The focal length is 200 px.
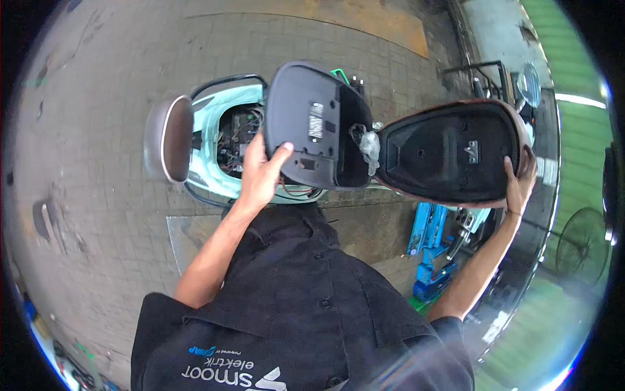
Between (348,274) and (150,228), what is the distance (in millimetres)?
1483

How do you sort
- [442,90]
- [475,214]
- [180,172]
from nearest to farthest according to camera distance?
1. [180,172]
2. [475,214]
3. [442,90]

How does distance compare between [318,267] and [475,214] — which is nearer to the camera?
[318,267]

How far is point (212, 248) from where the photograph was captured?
295mm

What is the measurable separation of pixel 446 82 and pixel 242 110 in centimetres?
225.3

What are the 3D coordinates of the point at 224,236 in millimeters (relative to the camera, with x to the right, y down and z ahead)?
(-138, 68, 296)

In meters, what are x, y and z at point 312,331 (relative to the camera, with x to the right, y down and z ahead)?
(0.001, 0.145, 0.177)

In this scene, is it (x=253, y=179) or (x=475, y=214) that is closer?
(x=253, y=179)

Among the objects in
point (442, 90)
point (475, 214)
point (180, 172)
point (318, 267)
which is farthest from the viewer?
point (442, 90)

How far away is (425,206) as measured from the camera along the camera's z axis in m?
1.637

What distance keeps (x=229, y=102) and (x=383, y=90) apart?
1358 millimetres

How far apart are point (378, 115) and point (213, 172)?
4.397 feet

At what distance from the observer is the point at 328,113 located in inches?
15.91

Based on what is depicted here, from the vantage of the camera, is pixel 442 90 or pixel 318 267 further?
pixel 442 90

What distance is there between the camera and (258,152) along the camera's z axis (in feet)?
0.964

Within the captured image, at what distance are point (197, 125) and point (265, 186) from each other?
18.05 inches

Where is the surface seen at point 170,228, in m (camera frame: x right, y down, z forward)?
(-1.011, 0.252, 1.166)

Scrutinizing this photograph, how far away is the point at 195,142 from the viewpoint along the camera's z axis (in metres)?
0.573

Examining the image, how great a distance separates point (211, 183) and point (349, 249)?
132.4cm

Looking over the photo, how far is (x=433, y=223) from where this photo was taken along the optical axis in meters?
1.833

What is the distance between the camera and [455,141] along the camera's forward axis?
19.31 inches

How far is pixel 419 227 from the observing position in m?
1.653

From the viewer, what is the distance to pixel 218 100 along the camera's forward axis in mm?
567
